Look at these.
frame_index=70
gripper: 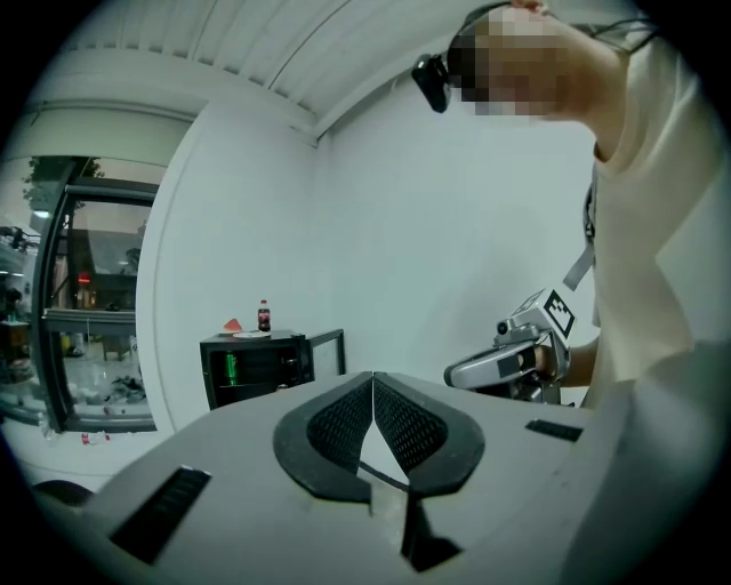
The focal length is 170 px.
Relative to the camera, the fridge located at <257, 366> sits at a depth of 71.6 cm.
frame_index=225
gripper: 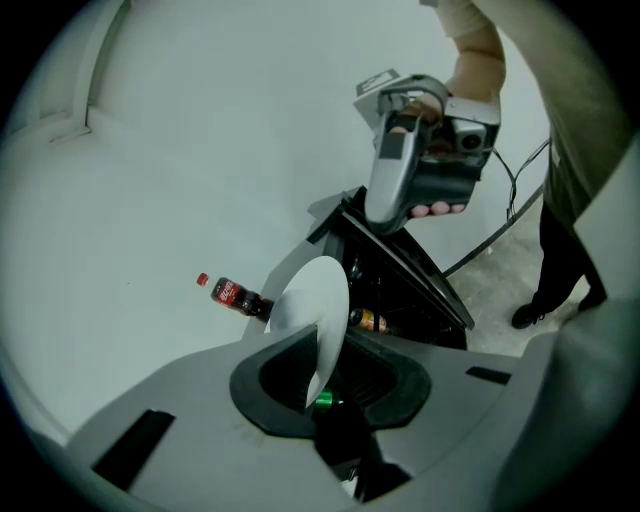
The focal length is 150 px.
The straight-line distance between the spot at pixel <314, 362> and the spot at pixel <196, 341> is 34.4 cm.
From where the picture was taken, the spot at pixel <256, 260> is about 49.6 cm away.
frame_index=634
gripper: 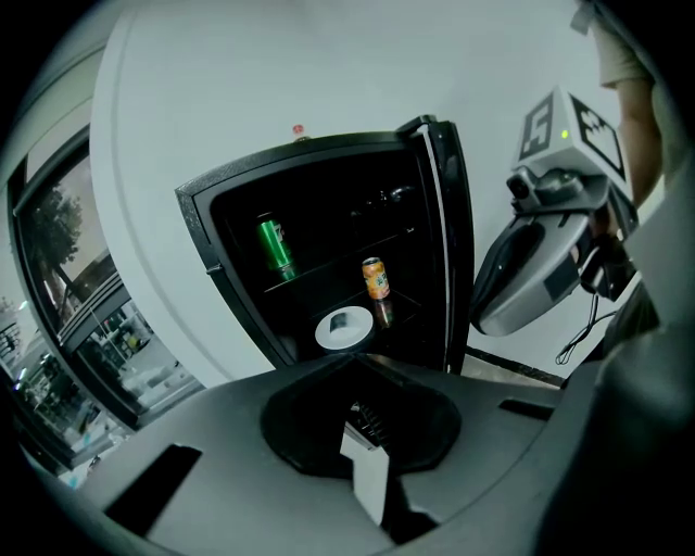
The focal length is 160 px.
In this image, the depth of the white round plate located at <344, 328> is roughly 38.0 cm.
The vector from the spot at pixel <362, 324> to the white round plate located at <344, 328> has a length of 4.4 cm.
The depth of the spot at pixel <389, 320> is 43.1 cm.
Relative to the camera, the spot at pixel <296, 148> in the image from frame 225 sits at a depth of 46.3 cm.
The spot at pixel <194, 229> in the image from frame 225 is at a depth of 40.5 cm.
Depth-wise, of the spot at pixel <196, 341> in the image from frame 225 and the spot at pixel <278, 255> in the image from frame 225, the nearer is the spot at pixel <196, 341> in the image from frame 225.
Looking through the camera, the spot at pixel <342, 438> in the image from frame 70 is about 7.1 cm away.
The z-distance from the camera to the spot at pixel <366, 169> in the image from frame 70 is 95.1 cm.
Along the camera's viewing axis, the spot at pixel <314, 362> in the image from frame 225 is 9.4 cm out.
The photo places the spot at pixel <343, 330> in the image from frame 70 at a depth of 98.2 cm.
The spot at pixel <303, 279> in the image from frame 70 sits 103.6 cm from the camera.
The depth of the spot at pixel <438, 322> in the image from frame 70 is 67.5 cm.
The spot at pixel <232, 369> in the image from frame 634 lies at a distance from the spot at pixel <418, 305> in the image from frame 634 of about 67.3 cm.
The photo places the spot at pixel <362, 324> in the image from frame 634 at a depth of 38.9 cm.
